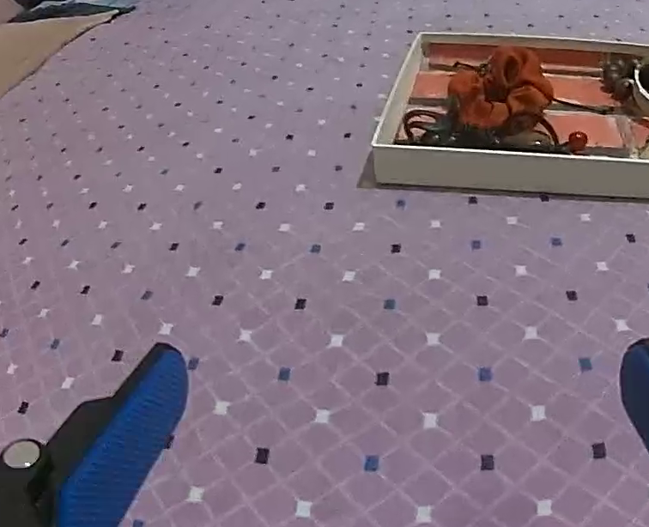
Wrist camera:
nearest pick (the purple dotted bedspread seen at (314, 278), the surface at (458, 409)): The surface at (458, 409).
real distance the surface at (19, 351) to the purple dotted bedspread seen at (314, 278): 21 centimetres.
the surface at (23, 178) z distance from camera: 51 centimetres.
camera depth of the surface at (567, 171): 34 centimetres.
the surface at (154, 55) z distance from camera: 72 centimetres.
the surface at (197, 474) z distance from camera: 25 centimetres.
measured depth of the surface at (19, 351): 32 centimetres.
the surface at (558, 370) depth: 25 centimetres.
